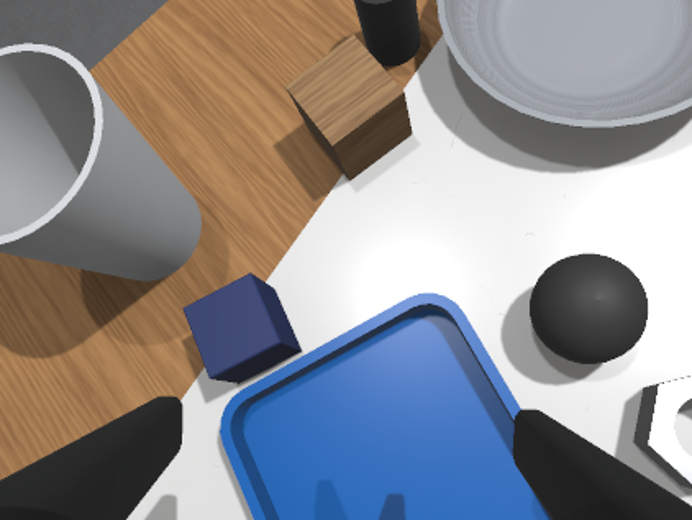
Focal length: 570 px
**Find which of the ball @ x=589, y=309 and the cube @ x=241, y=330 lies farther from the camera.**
The cube

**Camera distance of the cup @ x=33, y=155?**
0.253 m

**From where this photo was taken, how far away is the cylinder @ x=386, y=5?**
0.252 m

